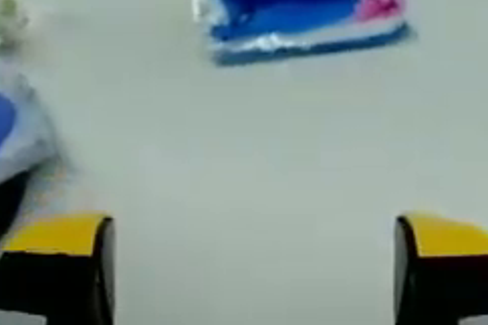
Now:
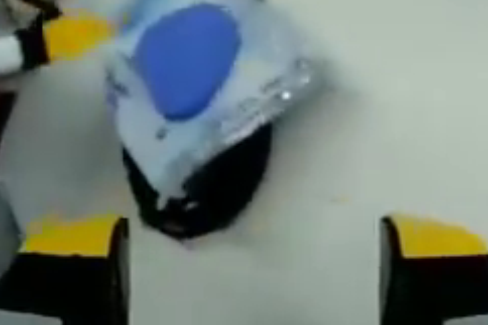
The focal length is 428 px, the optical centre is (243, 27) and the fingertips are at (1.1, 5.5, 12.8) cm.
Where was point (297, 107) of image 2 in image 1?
[36, 168]
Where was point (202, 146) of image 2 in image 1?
out of view
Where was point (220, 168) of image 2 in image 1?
out of view
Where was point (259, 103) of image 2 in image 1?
[11, 163]
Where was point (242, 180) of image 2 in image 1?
[1, 216]
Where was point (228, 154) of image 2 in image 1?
out of view
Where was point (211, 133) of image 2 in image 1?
out of view
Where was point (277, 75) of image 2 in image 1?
[25, 146]
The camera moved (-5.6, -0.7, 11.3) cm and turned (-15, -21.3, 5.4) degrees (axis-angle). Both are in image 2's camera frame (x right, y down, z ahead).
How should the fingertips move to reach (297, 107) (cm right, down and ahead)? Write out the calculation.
Same point in image 1: (36, 168)
Lens distortion: too large to triangulate
Depth by eye ≈ 21.8 cm
Right of the camera = (x − centre x) × depth ÷ focal length = (297 − 243) × 21.8 ÷ 428 = 2.8 cm
Down from the camera = (y − centre y) × depth ÷ focal length = (107 − 27) × 21.8 ÷ 428 = 4.1 cm
From the fingertips = (right, down, depth) − fingertips = (2.8, 4.1, 21.8) − (1.1, 5.5, 12.8) = (1.7, -1.4, 9.0) cm
Between the fingers? no
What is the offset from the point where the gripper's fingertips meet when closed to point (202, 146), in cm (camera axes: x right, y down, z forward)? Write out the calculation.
Same point in image 1: out of view, so can't triangulate
Depth by eye ≈ 19.4 cm
Right of the camera ≈ -1.9 cm
Down from the camera ≈ 5.6 cm
From the fingertips = (right, down, depth) − fingertips = (-1.9, 5.6, 19.4) − (1.1, 5.5, 12.8) = (-3.0, 0.1, 6.6) cm
Between the fingers? no
